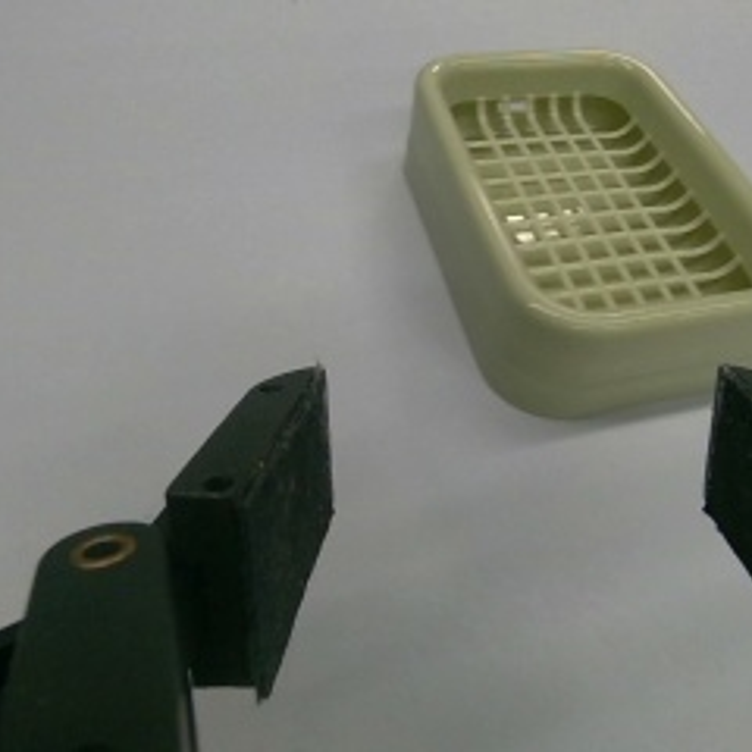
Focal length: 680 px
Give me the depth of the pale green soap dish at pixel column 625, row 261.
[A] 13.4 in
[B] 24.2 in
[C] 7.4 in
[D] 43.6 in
[C] 7.4 in
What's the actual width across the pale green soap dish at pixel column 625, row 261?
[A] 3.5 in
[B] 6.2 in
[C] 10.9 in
[A] 3.5 in
